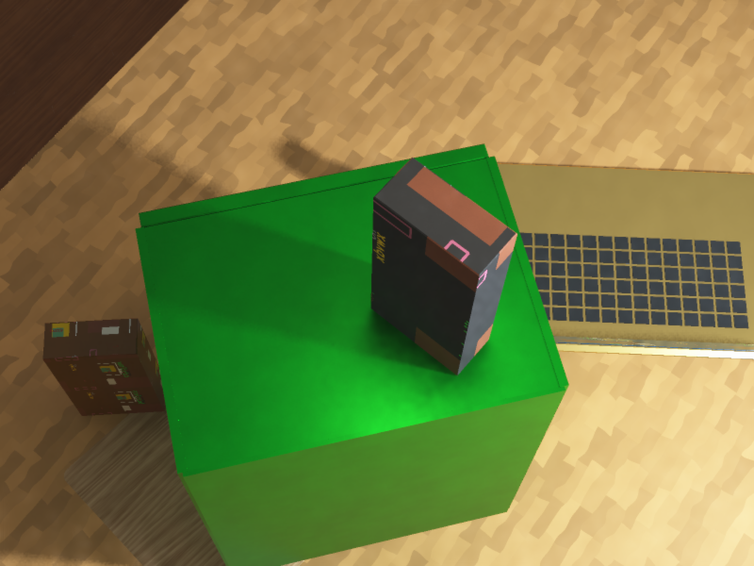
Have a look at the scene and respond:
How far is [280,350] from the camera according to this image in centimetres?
91.1

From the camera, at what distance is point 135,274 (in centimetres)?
137.1

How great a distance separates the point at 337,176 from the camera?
97.6 cm

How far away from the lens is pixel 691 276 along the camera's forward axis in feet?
4.479

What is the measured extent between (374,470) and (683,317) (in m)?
0.524

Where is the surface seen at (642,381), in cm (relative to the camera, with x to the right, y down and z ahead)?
(30.1, 11.2, 132.4)

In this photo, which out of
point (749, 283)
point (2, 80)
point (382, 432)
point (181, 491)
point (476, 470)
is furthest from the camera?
point (2, 80)

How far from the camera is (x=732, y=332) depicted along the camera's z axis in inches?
52.66

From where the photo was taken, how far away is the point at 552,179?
4.652 ft

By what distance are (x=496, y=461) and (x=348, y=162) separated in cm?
51.7

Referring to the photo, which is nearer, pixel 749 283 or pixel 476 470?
pixel 476 470

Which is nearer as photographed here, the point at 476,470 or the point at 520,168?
the point at 476,470

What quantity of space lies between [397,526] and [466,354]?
14.94 inches

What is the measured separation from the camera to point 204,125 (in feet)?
4.782

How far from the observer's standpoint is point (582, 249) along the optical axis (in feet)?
4.525

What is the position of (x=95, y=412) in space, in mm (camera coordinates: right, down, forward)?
(-311, 143, 1289)

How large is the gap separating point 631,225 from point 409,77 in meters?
0.341
